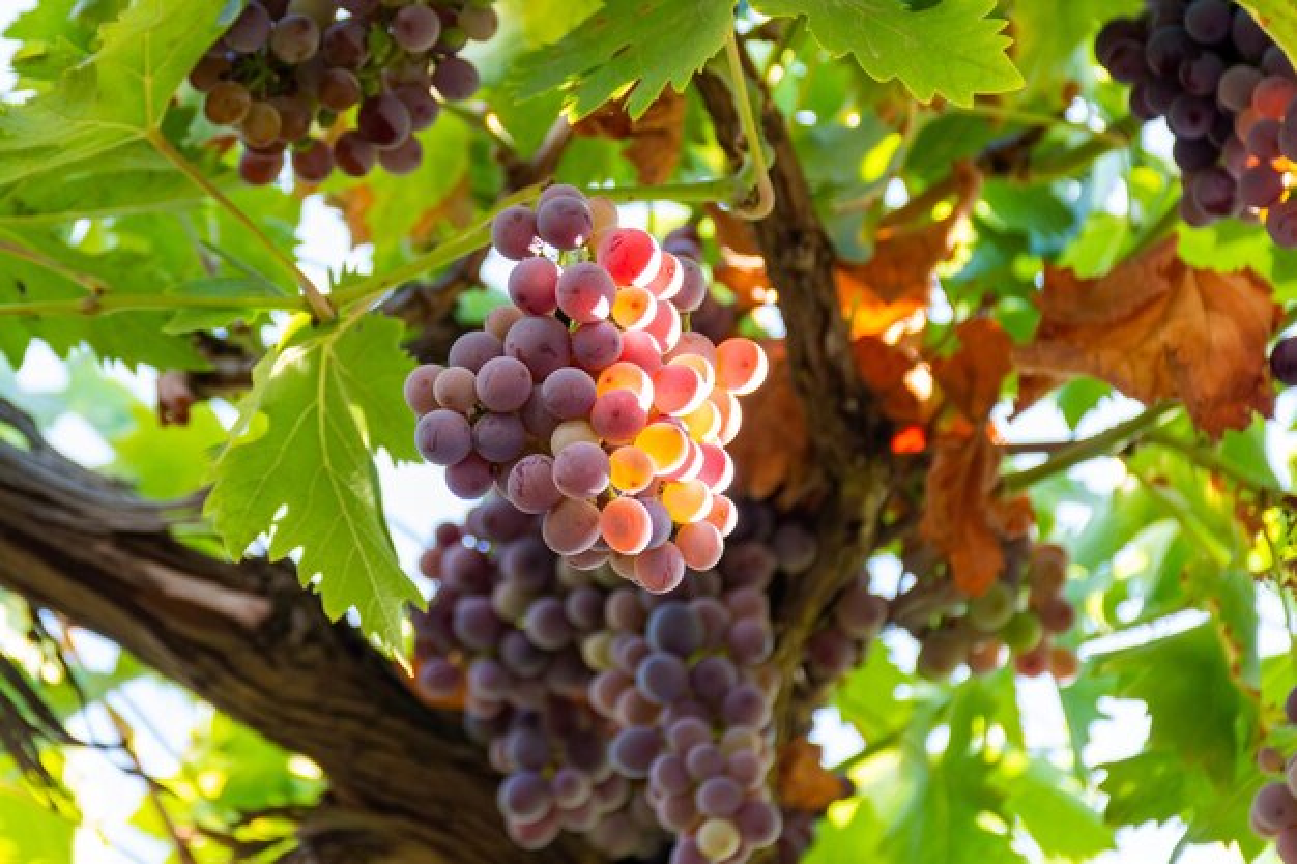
<question>Does the grape stem at pixel 247,222 appear closer to the camera than the grape bunch at pixel 593,394 in this picture?</question>
<answer>No.</answer>
<question>Identify whichever of the grape leaf at pixel 324,467 and the brown dried leaf at pixel 1159,336 lies farther from the camera.</question>
<answer>The brown dried leaf lies farther out.</answer>
<question>What's the distance from my viewpoint to point 1215,318?</question>
<answer>I'd say 1.036 m.</answer>
<question>Estimate the camera's range to point 264,483.</question>
<answer>0.902 m, roughly.</answer>
<question>What distance separates point 231,79 from the camera?</question>
<answer>Estimated at 0.955 m.</answer>
<question>From where this photo was taken, how far away is point 1206,44?</question>
<answer>Close to 0.987 m.</answer>
